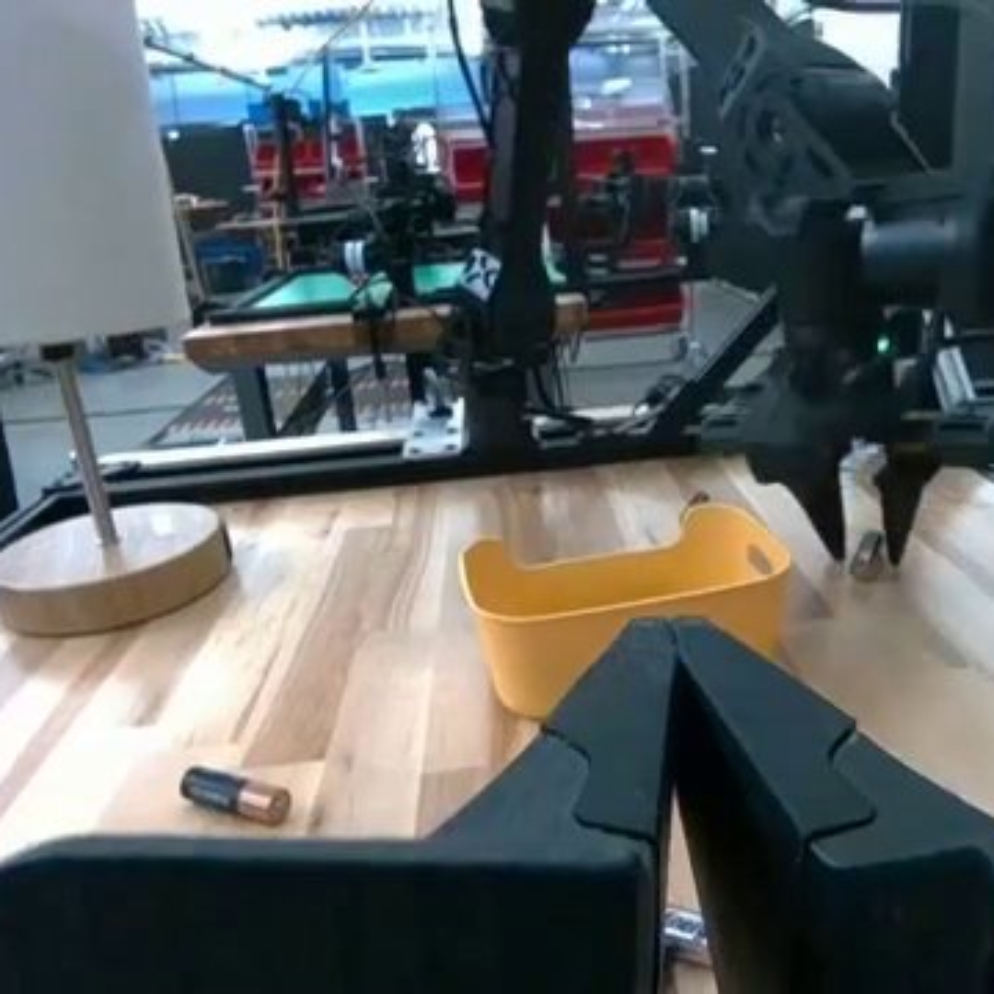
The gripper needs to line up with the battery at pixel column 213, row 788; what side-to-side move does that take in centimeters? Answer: 17.1cm to the left
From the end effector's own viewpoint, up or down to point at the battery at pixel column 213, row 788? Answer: down
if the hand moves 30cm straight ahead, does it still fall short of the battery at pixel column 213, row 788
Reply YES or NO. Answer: NO
